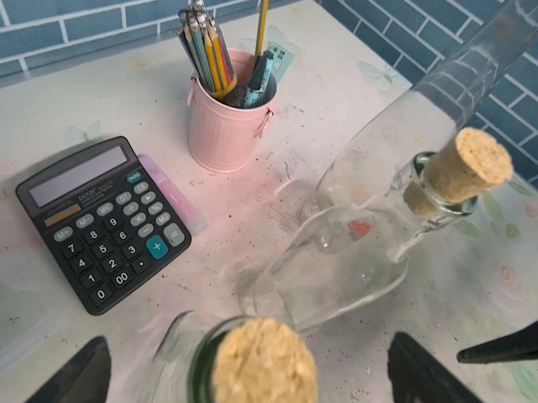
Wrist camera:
Q1. What is the distance that the fingertips are from the cork seen at [265, 364]? Reply in plain English.
A1. The fingertips are 3 cm from the cork seen at [265, 364].

